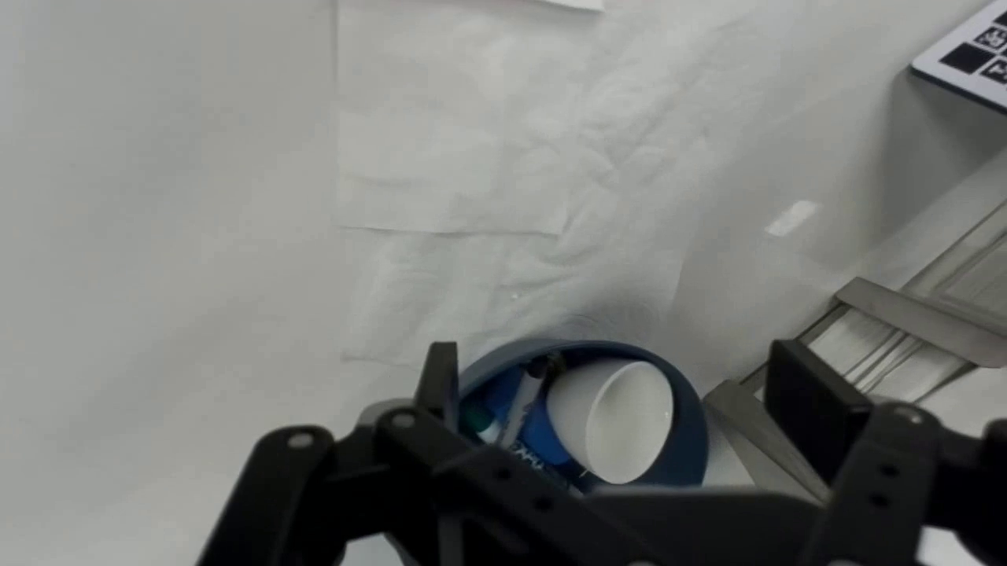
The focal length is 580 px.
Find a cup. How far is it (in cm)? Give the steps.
Position in the image: (610, 399)
Edge pixels: (562, 444), (671, 390)
Size in pixels = sqrt((671 - 562)^2 + (444 - 390)^2) = 122 px
Actual size: about 6.4 cm
Distance = focal length * actual size / size in pixels = 580 * 6.4 / 122 = 30.4 cm
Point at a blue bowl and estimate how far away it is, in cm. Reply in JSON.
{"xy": [680, 464], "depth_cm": 32.9}
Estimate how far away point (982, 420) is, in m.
0.319
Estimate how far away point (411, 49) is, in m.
0.266
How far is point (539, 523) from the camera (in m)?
0.080
